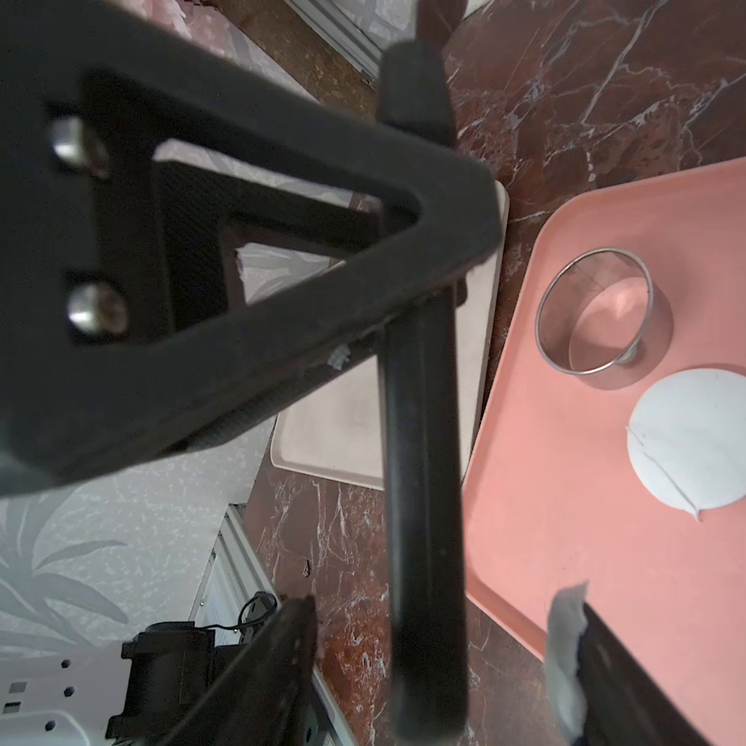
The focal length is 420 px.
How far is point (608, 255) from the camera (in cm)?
24.2
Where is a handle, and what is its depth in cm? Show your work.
Position in the image: (418, 379)
Edges: (386, 516), (462, 513)
Apparent size = sqrt((462 - 386)**2 + (516 - 513)**2) = 76 px
True size ~ 1.4 cm
Distance from the camera = focal length * true size / apparent size = 420 * 1.4 / 76 = 7.7 cm
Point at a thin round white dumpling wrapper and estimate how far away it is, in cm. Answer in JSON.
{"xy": [704, 426], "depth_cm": 20.4}
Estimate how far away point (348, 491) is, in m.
0.436
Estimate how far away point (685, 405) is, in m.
0.213
